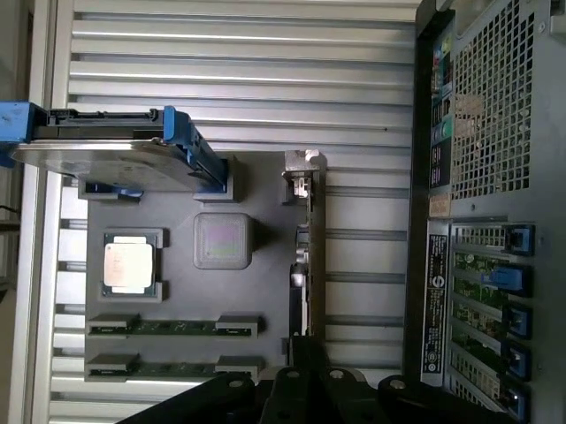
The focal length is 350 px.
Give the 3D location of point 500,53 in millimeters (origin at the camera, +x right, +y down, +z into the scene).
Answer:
(132, -98, 207)

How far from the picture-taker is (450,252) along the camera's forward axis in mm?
291

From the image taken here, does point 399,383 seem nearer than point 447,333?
Yes

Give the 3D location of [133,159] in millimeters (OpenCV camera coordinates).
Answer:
(-81, -31, 189)

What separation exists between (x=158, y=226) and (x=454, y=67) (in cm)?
27.6

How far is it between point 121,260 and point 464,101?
0.976 feet

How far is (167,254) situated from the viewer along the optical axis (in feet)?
1.018

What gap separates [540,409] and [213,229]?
183mm

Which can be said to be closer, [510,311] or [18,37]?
[510,311]

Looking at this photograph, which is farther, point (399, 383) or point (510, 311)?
point (510, 311)

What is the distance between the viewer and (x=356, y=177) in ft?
1.046

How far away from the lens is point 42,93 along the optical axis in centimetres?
32.6

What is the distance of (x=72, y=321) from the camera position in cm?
31.8

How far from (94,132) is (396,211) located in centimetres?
24.9

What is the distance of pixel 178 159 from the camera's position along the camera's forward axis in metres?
0.189

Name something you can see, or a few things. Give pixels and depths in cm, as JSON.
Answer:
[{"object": "grey square block", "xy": [221, 238], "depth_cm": 17.4}, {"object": "square silver chip", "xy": [131, 263], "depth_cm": 29.6}, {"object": "gpu", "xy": [307, 256], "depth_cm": 24.1}, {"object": "bracket", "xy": [301, 172], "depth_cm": 20.6}]

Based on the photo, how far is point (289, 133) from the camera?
1.056 ft

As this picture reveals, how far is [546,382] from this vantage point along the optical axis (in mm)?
164
